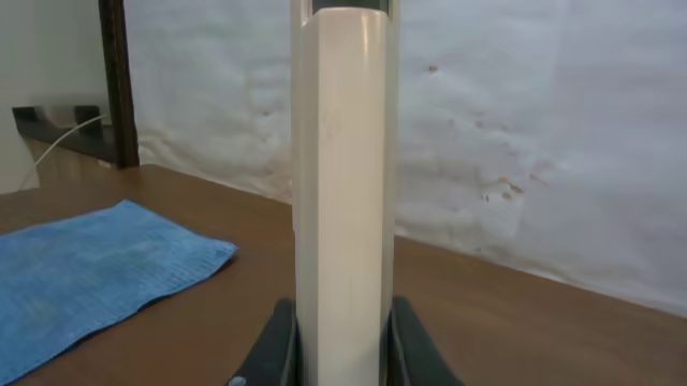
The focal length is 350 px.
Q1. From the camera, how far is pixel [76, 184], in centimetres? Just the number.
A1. 69.6

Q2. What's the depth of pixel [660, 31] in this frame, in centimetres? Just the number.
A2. 34.4

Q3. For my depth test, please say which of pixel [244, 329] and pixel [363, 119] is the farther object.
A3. pixel [244, 329]

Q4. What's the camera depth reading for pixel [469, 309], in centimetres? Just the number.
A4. 38.3

